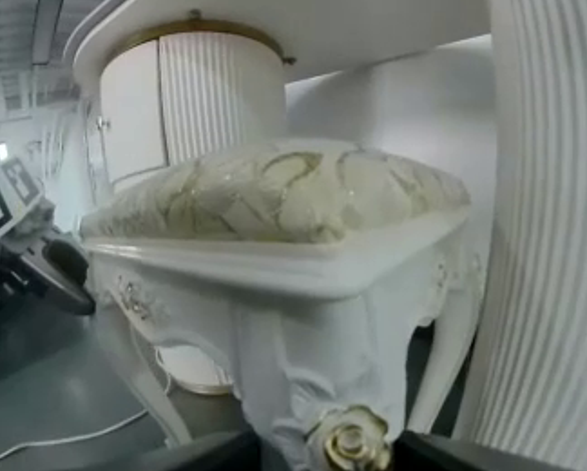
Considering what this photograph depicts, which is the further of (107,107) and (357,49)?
(357,49)

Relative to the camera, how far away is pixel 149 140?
1.352ft

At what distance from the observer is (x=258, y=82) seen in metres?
0.517

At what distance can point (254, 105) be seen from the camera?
508 millimetres

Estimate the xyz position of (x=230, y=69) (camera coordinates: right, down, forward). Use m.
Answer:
(-0.110, -0.291, 0.462)

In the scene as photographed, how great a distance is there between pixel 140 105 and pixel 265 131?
0.224 metres

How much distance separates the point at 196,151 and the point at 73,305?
0.289m

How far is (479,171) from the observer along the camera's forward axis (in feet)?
1.643

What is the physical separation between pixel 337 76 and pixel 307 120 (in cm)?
15.1

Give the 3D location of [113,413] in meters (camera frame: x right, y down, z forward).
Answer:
(-0.456, 0.404, 0.516)

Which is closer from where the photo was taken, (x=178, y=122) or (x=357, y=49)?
(x=178, y=122)

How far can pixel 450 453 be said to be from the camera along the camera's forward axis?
5.2 cm

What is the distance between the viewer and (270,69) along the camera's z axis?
1.821 feet

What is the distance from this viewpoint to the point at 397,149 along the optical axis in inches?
24.38

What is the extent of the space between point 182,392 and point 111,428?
0.192 meters

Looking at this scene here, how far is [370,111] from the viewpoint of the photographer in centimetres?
64.1

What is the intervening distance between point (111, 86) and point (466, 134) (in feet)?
2.098

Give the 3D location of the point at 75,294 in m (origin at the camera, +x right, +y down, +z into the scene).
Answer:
(-0.236, 0.051, 0.252)

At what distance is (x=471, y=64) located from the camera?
0.459 meters

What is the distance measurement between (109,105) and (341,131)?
523 millimetres
